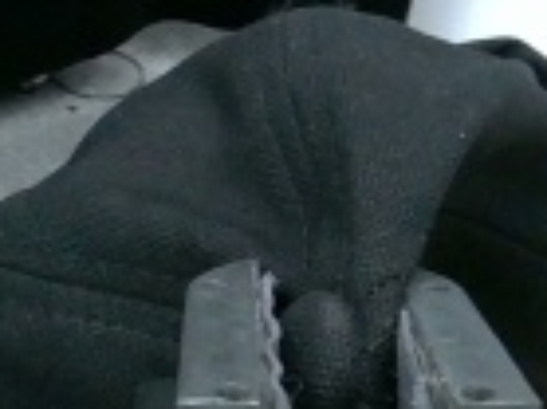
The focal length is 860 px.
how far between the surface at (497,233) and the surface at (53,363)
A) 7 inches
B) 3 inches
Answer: B
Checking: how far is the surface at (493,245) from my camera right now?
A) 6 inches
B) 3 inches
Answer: A
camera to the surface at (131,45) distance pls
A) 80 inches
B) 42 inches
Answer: A
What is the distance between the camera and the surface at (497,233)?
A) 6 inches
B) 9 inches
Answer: A
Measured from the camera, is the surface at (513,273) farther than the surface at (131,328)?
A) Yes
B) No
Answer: A
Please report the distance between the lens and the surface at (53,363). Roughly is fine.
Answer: 5 inches.
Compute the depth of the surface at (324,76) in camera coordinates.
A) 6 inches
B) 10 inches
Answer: A
